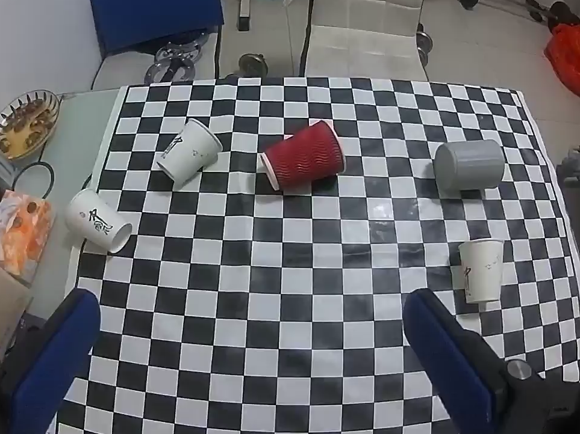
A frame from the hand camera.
the white paper cup at (x=188, y=152) vs the red cup at (x=303, y=155) bigger: The red cup
the red cup at (x=303, y=155) aperture needed: 77 mm
distance from camera to the grey cup at (x=470, y=166): 504 mm
the white paper cup at (x=188, y=152) aperture needed: 64 mm
camera-nearest of the tabletop at (x=308, y=364) and the white paper cup at (x=188, y=152): The tabletop
